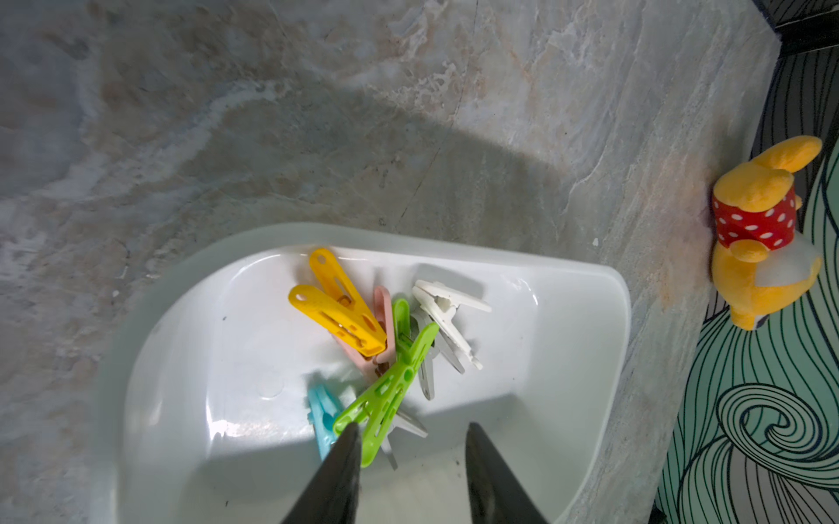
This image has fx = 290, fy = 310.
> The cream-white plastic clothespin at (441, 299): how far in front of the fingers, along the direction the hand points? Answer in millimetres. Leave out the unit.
93
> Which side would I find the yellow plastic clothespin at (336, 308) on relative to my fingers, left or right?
left
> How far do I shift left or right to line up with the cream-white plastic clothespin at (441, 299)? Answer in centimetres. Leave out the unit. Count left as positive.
-1.7
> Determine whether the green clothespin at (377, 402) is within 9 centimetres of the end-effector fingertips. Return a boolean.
True
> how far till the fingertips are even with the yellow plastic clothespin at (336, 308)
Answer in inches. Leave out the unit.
2.0
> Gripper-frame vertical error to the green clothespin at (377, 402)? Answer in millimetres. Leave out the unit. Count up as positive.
-42
